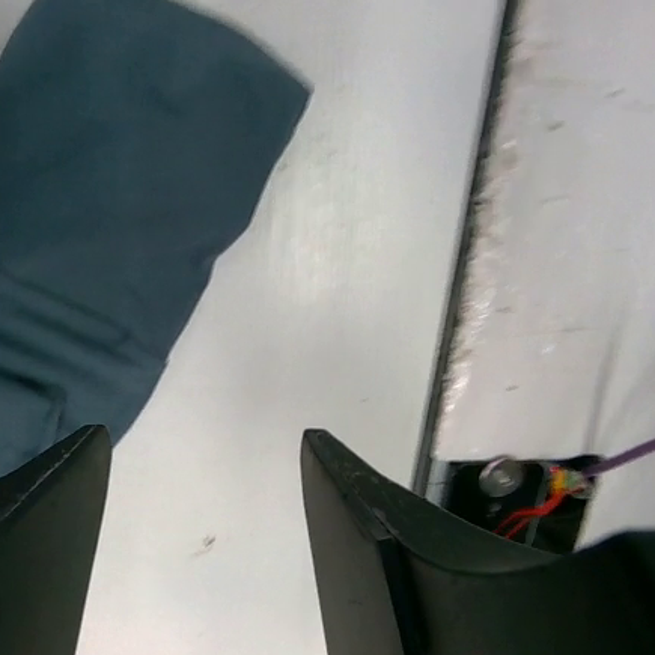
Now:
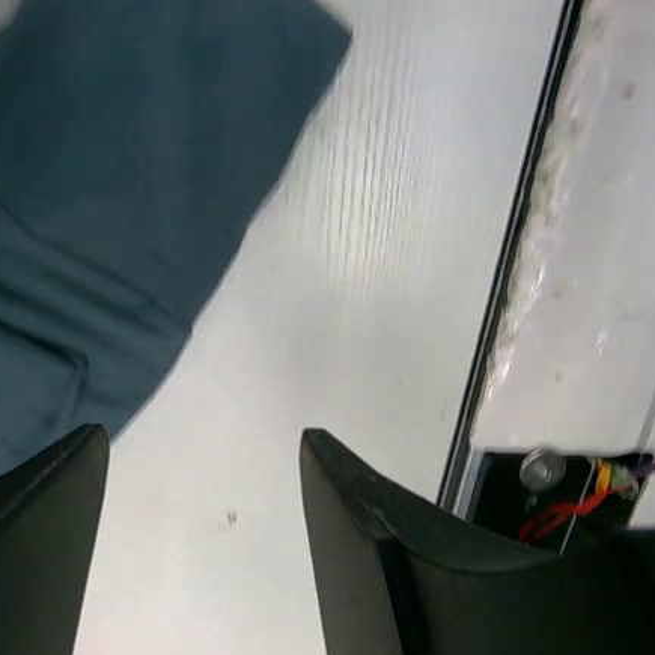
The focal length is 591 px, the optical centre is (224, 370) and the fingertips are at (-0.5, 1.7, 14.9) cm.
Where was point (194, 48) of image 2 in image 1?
[164, 98]
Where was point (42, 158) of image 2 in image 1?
[21, 204]
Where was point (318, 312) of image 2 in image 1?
[282, 338]
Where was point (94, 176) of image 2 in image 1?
[69, 218]
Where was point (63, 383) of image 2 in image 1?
[42, 415]
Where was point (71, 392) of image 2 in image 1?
[50, 423]
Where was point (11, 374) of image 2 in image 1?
out of view
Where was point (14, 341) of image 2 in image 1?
out of view
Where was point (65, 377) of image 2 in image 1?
[43, 410]
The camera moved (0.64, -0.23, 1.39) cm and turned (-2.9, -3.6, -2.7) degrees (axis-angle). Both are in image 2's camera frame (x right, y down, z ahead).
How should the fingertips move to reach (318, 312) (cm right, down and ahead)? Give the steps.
Same point in image 1: (282, 338)
Lens distortion: small
Without the rotation = (282, 338) rotated by (2.9, 3.6, 2.7) degrees = (322, 311)
Disparity in x = 322 - 318 = 4 px, too small to triangulate
Depth by eye: about 33.7 cm
Right of the camera = (x - centre x) * depth / focal length = (318 - 224) * 33.7 / 591 = 5.4 cm
Down from the camera = (y - centre y) * depth / focal length = (312 - 370) * 33.7 / 591 = -3.3 cm
Offset = (right, down, depth) - fingertips = (5.4, -3.3, 33.7) - (-0.5, 1.7, 14.9) = (5.9, -5.0, 18.8) cm
If I closed now, would that point be between the fingertips? no
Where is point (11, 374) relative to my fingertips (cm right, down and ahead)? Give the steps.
Same point in image 1: out of view, so can't triangulate
Depth by eye: about 33.1 cm
Right of the camera = (x - centre x) * depth / focal length = (11 - 224) * 33.1 / 591 = -11.9 cm
Down from the camera = (y - centre y) * depth / focal length = (374 - 370) * 33.1 / 591 = 0.2 cm
Offset = (right, down, depth) - fingertips = (-11.9, 0.2, 33.1) - (-0.5, 1.7, 14.9) = (-11.4, -1.5, 18.2) cm
If I closed now, would that point be between the fingertips? no
